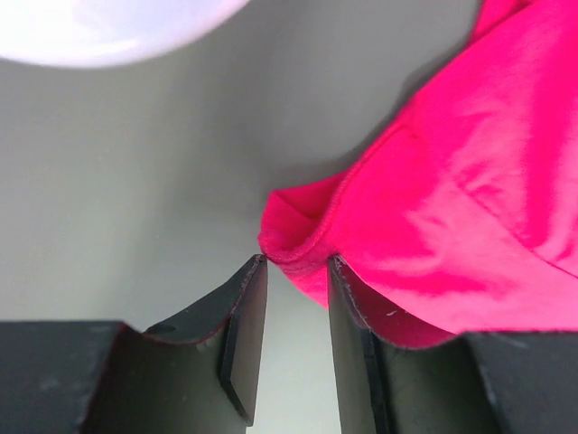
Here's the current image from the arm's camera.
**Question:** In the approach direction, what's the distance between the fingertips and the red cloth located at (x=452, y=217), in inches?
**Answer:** 1.2 inches.

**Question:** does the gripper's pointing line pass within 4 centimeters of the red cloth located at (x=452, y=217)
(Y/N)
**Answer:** N.

